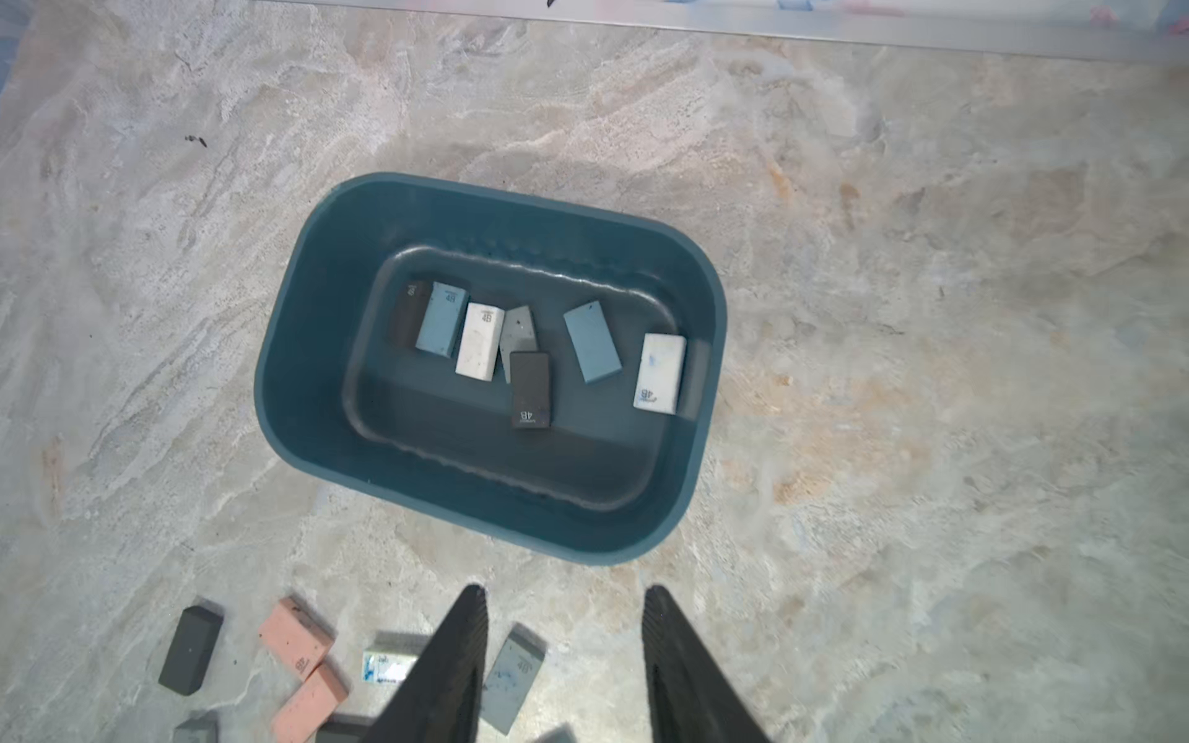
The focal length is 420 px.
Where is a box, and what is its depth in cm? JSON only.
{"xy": [303, 386], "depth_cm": 25.8}
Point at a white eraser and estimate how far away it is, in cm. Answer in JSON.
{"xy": [659, 373], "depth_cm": 25.4}
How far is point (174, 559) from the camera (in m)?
0.294
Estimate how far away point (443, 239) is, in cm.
28.8
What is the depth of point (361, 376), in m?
0.292
